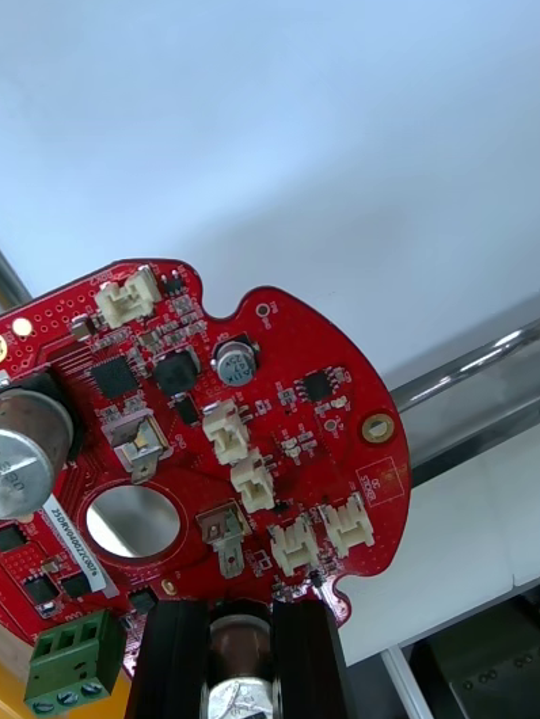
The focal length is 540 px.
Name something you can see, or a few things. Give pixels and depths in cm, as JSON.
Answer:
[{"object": "metal tray", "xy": [502, 365], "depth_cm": 21.5}, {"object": "round red circuit board", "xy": [201, 419], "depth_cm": 9.8}]

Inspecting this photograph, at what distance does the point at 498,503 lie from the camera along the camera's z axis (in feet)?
0.87

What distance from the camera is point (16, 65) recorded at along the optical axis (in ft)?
0.48

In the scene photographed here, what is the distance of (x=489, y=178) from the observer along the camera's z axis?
0.19 m

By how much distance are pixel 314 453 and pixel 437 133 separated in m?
0.13

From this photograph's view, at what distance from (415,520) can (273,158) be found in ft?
0.59

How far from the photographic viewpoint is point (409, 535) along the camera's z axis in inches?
10.24

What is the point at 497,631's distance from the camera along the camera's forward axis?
1.802ft

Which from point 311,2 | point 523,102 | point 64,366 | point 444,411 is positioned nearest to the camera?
point 64,366

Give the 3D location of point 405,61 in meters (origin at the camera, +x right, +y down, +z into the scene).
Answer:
(0.042, -0.094, 0.170)

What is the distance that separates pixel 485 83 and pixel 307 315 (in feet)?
0.44

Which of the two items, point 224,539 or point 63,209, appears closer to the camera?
point 224,539

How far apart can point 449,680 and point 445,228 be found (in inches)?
20.11

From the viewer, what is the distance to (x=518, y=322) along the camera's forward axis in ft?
0.72

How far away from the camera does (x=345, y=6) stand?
0.16m

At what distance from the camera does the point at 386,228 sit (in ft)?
0.63

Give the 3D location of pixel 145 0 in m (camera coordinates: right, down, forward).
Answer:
(-0.035, -0.101, 0.148)

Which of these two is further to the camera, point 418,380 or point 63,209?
point 418,380
